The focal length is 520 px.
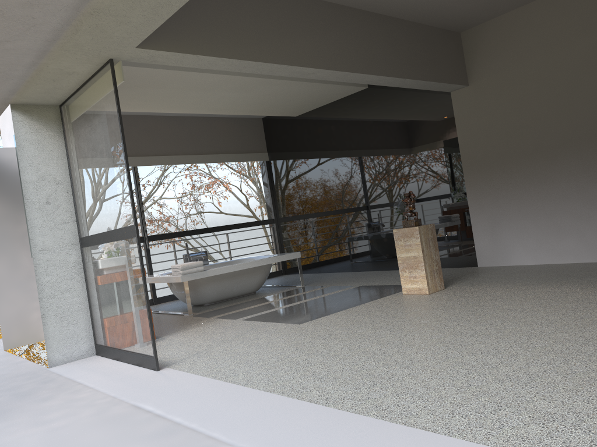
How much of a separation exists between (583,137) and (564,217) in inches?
35.6

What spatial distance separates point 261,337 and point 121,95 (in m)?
3.66

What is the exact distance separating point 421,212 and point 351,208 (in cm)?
134

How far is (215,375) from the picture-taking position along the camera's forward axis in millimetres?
3411

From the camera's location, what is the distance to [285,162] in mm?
9410

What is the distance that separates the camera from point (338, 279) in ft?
25.2

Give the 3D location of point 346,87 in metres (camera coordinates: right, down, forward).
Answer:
(0.70, -1.92, 7.55)

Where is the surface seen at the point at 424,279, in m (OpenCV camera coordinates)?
(1.27, 0.62, 5.23)

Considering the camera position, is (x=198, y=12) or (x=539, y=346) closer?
(x=539, y=346)

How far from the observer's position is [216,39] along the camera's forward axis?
4114mm

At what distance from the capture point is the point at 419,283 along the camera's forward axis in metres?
5.28

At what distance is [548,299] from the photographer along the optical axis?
4156 mm

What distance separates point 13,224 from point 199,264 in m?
2.18

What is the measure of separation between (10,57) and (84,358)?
2618mm

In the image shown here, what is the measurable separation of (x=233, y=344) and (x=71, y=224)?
1870 mm

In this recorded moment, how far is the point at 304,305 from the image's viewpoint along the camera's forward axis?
5.72 meters

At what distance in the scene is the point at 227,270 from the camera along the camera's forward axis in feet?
22.0

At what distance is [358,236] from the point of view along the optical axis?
8260 mm

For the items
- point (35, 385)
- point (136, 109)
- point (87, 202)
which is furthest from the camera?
point (136, 109)

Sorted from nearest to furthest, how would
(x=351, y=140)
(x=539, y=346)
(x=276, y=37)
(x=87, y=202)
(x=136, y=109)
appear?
(x=539, y=346) → (x=276, y=37) → (x=87, y=202) → (x=136, y=109) → (x=351, y=140)

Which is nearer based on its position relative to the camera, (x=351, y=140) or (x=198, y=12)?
(x=198, y=12)

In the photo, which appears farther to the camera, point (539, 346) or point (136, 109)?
point (136, 109)

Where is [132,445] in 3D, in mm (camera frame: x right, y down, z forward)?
(-774, 1059, 2406)
